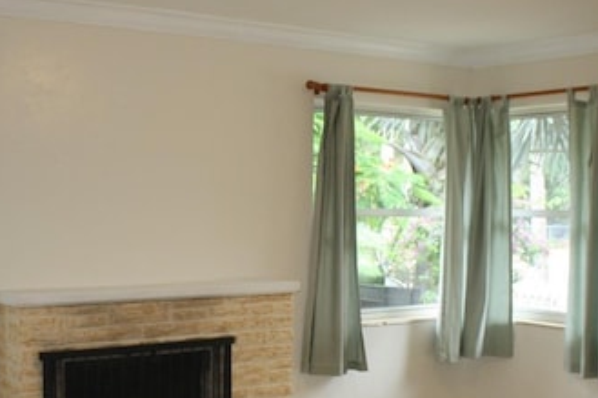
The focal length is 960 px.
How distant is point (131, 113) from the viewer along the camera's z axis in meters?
4.70

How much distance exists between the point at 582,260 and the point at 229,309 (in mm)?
1983

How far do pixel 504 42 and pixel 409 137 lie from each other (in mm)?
758

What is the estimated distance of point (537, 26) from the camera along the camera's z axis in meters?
5.17

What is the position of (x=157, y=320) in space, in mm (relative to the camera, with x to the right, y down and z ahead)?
(-669, 575, 4482)

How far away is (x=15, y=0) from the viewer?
4.30 m

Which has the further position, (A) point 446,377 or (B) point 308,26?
(A) point 446,377

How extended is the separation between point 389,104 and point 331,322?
135 cm

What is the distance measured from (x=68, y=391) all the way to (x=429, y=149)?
277cm

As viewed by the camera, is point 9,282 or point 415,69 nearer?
point 9,282

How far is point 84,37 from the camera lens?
4.55 meters

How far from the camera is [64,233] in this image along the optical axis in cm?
448

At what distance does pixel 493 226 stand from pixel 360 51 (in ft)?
4.23

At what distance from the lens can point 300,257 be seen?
5.35 m

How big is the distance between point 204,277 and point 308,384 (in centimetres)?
93

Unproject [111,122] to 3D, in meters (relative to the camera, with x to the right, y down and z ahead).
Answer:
(-0.91, -0.37, 4.64)

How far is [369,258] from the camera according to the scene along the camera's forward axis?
18.8 ft

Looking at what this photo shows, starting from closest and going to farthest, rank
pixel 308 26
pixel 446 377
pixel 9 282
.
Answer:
pixel 9 282, pixel 308 26, pixel 446 377

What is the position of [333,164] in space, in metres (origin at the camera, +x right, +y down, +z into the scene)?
(0.18, -0.19, 5.29)

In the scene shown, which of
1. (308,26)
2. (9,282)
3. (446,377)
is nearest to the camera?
(9,282)

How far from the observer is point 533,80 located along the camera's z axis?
5.76 metres

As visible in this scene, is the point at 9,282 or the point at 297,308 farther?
the point at 297,308

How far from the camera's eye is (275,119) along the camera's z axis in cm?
524
